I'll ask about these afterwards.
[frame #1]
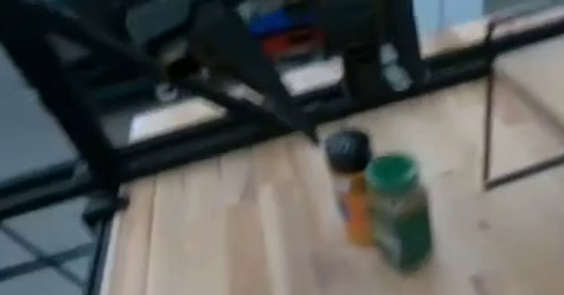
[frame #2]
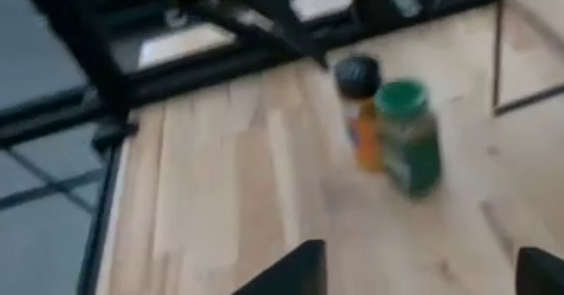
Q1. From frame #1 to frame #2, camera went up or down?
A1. down

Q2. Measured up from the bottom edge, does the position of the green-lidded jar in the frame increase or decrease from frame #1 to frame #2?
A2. increase

